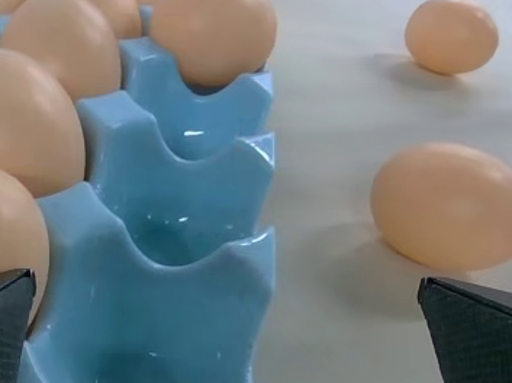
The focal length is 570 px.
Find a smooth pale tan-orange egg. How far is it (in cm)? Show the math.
Location: (451, 206)
Opposite edges: (453, 144), (453, 270)
Span in the image = 270 - 144 = 126 px
Actual span ~ 3.9 cm
Depth = focal length * actual span / span in the image = 570 * 3.9 / 126 = 17.6 cm
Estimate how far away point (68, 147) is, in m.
0.142
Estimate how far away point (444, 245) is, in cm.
17.1
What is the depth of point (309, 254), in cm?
18.3
